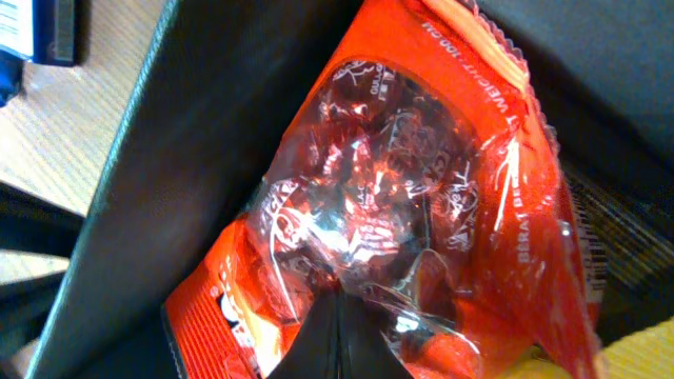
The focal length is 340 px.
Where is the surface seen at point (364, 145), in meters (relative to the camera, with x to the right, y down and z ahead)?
(0.009, -0.012, 0.098)

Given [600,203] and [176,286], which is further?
[176,286]

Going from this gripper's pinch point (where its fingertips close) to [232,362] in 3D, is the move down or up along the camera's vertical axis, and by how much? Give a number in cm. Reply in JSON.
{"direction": "down", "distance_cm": 2.7}

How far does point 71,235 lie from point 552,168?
0.453ft

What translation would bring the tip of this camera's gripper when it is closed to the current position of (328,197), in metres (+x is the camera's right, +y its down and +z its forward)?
(-0.001, -0.032, 0.005)

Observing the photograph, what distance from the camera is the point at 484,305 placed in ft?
0.301

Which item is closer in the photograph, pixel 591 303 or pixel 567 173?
pixel 591 303

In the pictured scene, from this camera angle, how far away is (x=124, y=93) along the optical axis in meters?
0.173

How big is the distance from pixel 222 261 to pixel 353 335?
0.067 m

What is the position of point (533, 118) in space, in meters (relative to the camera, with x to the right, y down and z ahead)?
(0.050, -0.017, 0.086)

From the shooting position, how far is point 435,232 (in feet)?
0.303

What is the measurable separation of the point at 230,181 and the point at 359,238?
0.052 metres

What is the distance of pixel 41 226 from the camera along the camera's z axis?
0.097 meters

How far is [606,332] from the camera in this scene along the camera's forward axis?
0.356ft

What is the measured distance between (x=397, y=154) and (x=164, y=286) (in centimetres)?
9.7

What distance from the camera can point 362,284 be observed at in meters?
0.095

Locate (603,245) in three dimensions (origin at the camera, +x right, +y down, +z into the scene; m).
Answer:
(0.083, 0.018, 0.104)

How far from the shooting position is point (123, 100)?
175 mm

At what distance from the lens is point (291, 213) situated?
104mm

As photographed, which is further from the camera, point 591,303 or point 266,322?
point 266,322

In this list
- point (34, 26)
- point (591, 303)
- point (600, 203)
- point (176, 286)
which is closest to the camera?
point (591, 303)

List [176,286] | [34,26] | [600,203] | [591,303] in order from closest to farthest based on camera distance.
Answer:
[591,303], [600,203], [176,286], [34,26]

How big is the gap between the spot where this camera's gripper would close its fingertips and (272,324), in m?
0.023

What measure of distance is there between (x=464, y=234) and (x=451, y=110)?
0.112 ft

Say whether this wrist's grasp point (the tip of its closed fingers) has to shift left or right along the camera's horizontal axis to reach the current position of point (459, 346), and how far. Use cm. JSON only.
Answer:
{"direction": "right", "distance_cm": 3.4}

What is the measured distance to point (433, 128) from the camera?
95 millimetres

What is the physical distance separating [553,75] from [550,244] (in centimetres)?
5.2
